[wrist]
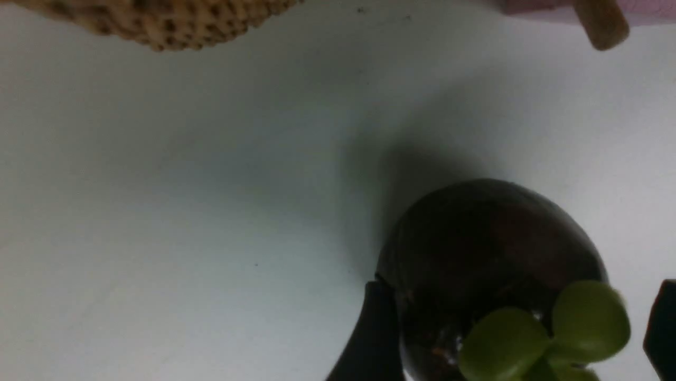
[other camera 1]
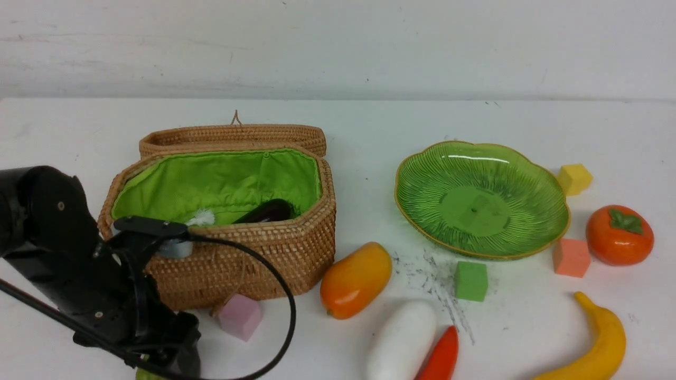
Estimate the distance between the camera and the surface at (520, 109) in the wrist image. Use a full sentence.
The depth of the surface at (520, 109) in the wrist image is 6.3 in.

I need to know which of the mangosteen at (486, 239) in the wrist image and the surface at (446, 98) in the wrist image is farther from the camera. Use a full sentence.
For the mangosteen at (486, 239) in the wrist image versus the surface at (446, 98) in the wrist image, the deeper object is the surface at (446, 98) in the wrist image.

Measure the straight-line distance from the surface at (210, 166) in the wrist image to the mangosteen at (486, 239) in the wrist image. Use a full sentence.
As the crow flies, the surface at (210, 166) in the wrist image to the mangosteen at (486, 239) in the wrist image is 3.3 in.

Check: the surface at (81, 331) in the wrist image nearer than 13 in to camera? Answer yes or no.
Yes

